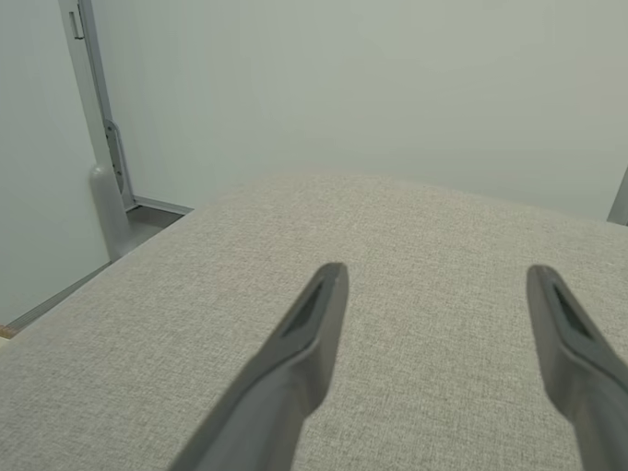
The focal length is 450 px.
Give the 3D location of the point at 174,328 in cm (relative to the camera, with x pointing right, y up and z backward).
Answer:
(-8.2, -5.7, -29.6)

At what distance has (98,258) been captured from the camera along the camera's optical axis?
2.713 feet

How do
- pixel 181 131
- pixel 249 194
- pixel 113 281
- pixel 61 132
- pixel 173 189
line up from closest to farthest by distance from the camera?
pixel 113 281
pixel 249 194
pixel 61 132
pixel 181 131
pixel 173 189

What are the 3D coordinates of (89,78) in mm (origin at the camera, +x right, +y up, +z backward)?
(-313, 224, -735)

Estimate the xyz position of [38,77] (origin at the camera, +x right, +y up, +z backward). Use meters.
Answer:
(-0.347, 0.202, -0.670)

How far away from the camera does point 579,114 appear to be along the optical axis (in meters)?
0.64

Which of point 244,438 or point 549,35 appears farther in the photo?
point 549,35

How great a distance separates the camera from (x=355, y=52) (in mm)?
743

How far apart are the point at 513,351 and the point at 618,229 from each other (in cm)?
24.7

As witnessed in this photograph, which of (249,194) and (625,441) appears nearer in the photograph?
(625,441)

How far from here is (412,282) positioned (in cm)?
31.7

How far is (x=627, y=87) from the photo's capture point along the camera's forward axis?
0.59 metres

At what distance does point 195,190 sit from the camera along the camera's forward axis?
100.2 cm

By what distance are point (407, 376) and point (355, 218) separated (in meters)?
0.18

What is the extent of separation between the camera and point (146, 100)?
0.95 meters

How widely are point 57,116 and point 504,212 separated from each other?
61.4 centimetres

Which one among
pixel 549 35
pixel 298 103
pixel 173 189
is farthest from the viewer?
pixel 173 189

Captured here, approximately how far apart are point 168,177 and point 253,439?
1.00m

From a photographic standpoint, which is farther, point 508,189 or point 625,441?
point 508,189

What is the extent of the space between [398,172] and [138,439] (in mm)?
652

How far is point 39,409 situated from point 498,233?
13.22 inches

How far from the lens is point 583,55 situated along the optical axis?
601 millimetres

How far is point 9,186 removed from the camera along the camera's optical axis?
67.1 cm
